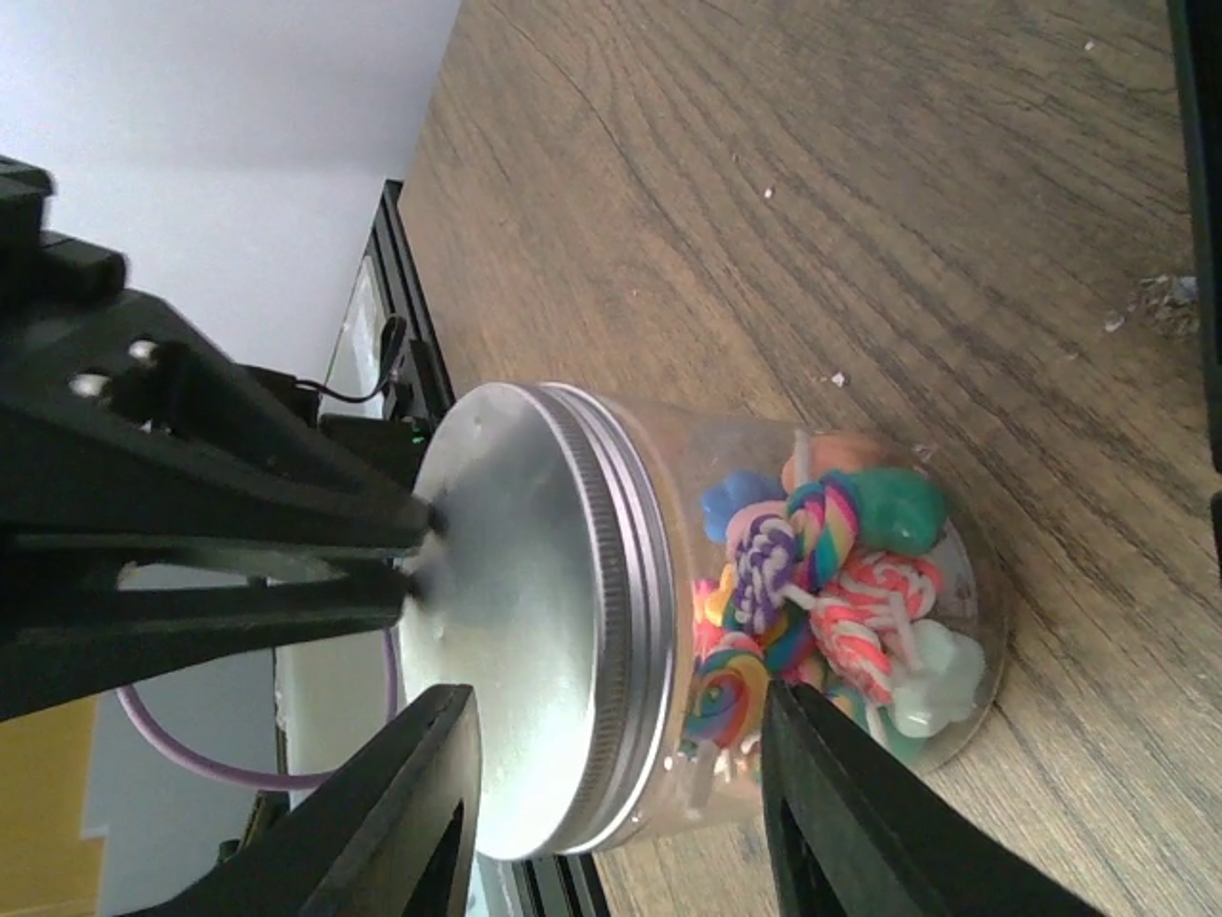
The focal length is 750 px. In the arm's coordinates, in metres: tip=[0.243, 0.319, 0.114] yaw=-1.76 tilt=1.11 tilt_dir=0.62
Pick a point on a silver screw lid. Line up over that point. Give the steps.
Silver screw lid: at (516, 612)
Going straight down, the gripper lands at: (1035, 694)
Offset right in the image ≈ -0.029 m
Offset up in the image ≈ 0.016 m
Image right, in the arm's axes = (cos(yaw), sin(yaw)) = (cos(-1.76), sin(-1.76)) = (-0.188, -0.982)
Image up, in the arm's axes = (-sin(yaw), cos(yaw)) = (0.982, -0.188)
Move = offset right · image right + offset up · image up = -0.029 · (-0.188, -0.982) + 0.016 · (0.982, -0.188) = (0.021, 0.025) m
Target = tip + move = (0.243, 0.319) + (0.021, 0.025) = (0.264, 0.344) m
Length of the move = √(0.021² + 0.025²) = 0.033 m
Lined up already (within 0.02 m)? 0.033 ≥ 0.02, so no
